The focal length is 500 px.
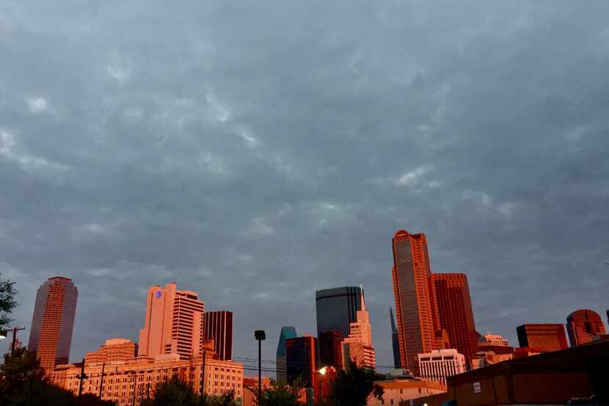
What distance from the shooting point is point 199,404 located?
46.3 m

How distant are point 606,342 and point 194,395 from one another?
1377 inches

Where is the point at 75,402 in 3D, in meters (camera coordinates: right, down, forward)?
(-20.34, 17.76, 44.91)

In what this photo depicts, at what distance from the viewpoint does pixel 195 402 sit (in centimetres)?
4647

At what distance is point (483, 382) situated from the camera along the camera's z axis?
46.7m

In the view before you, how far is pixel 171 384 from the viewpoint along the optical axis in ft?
152

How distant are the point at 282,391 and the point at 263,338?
548cm

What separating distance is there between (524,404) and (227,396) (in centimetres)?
2792

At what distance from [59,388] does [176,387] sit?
9909 mm

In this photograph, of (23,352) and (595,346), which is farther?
(23,352)

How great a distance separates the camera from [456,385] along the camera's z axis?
184ft

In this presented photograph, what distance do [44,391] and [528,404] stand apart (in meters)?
35.3

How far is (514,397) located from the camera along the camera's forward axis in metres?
40.3

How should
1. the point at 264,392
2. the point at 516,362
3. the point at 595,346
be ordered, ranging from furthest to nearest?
the point at 264,392, the point at 516,362, the point at 595,346

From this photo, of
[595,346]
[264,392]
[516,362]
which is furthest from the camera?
[264,392]

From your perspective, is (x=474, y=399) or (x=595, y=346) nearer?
(x=595, y=346)

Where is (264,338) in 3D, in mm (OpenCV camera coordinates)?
(-3724, 12572, 47000)

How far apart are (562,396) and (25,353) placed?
164 ft

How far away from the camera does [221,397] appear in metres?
53.2

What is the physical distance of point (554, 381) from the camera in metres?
41.2

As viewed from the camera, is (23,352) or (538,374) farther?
(23,352)

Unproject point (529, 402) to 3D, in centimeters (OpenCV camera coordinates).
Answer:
(1784, 1583, 4003)

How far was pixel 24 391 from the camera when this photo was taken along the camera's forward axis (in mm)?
32375
